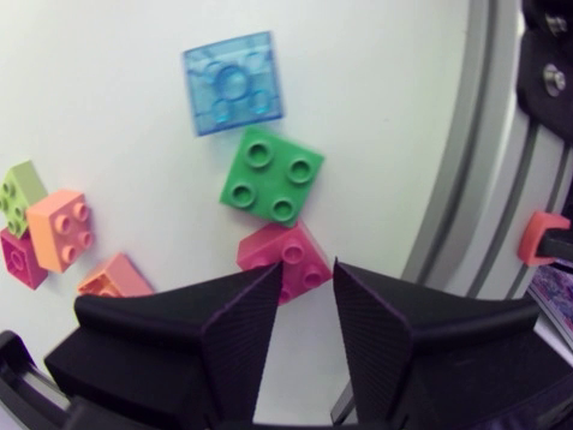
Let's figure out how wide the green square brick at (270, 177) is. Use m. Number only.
0.030
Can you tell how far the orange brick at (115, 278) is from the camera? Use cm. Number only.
10.4
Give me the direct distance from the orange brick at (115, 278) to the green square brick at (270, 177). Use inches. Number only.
3.6
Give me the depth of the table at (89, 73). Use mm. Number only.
91
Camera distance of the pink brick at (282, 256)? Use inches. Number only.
4.1
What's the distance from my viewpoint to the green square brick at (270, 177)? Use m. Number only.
0.100
